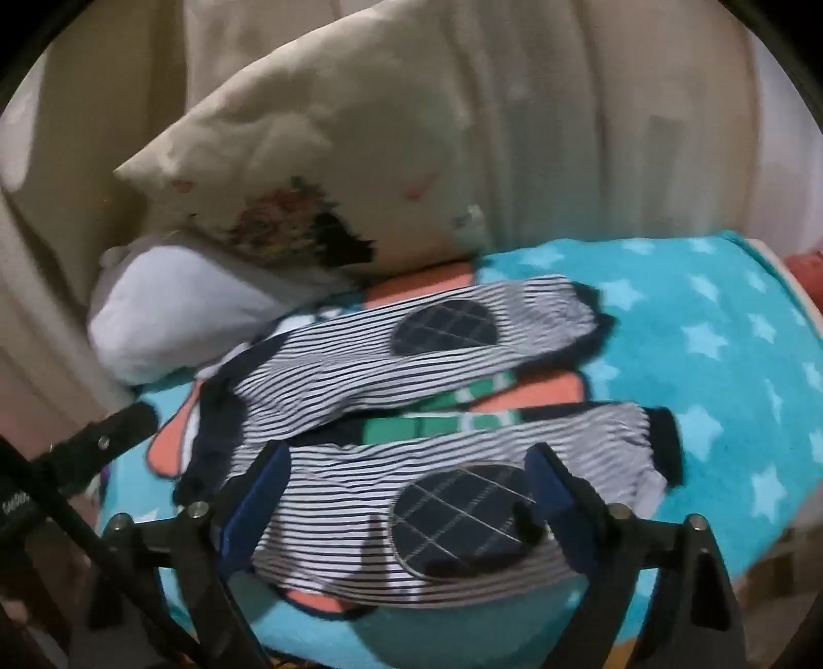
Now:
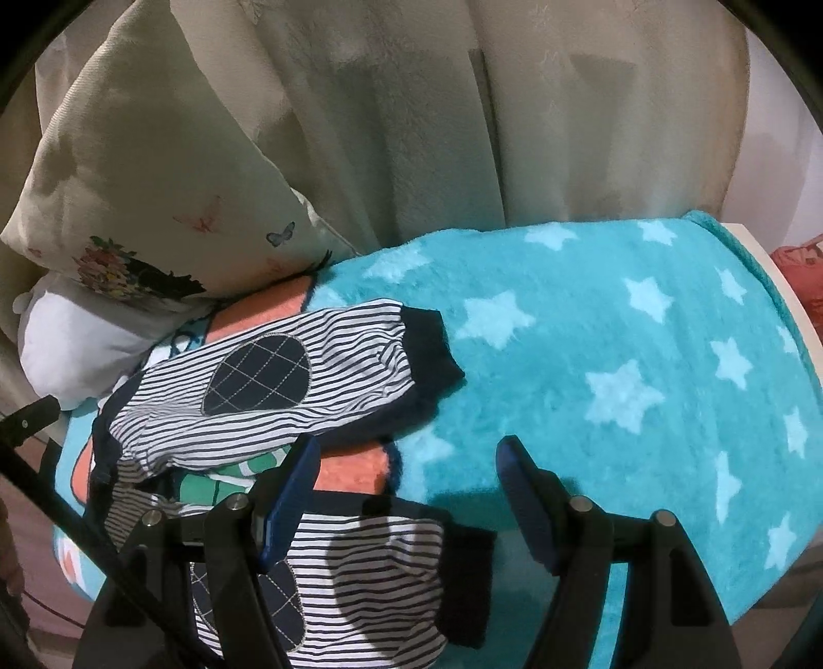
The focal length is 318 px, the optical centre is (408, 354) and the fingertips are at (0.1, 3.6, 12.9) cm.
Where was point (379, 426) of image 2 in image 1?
[569, 358]
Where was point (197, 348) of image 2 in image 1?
[358, 312]
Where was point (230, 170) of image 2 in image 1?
[453, 157]
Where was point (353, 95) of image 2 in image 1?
[513, 126]
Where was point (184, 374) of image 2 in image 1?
[351, 332]
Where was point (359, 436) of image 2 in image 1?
[554, 366]
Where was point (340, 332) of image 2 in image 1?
[521, 296]
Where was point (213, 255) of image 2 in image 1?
[406, 225]
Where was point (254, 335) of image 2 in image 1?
[432, 300]
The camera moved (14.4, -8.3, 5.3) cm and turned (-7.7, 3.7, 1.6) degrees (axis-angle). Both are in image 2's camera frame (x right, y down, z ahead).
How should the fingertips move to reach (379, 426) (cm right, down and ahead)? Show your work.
In image 1: (569, 358)
Lens distortion: too large to triangulate
Depth by eye: about 19.7 cm
Right of the camera: about -1.9 cm
Down from the camera: about 4.6 cm
Offset = (right, down, depth) - fingertips = (-1.9, 4.6, 19.7) - (0.1, 3.6, 12.9) = (-2.0, 1.0, 6.8) cm
Between the fingers? no
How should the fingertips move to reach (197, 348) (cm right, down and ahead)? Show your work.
In image 1: (358, 312)
Lens distortion: too large to triangulate
Depth by eye: about 27.3 cm
Right of the camera: about -21.6 cm
Down from the camera: about -0.6 cm
Offset = (right, down, depth) - fingertips = (-21.6, -0.6, 27.3) - (0.1, 3.6, 12.9) = (-21.7, -4.2, 14.4) cm
Between the fingers? no
